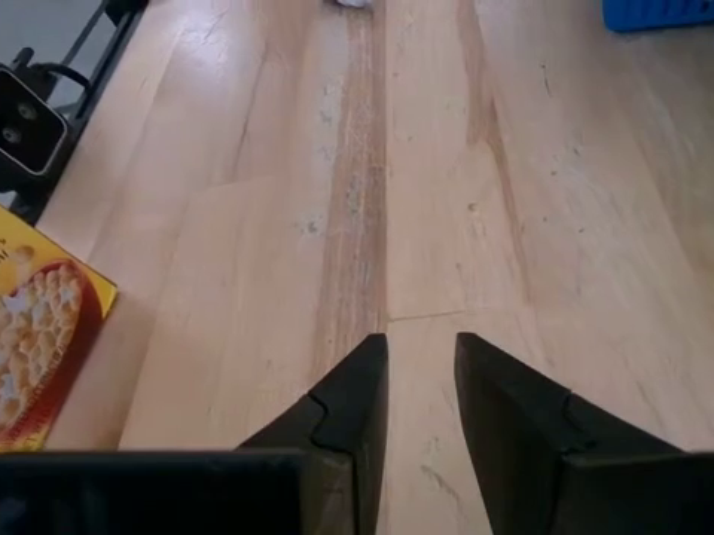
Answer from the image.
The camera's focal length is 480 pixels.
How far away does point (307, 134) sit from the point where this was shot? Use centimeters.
22.8 centimetres.

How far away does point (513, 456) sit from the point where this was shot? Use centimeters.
7.2 centimetres.

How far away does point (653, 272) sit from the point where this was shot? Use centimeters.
14.3 centimetres.

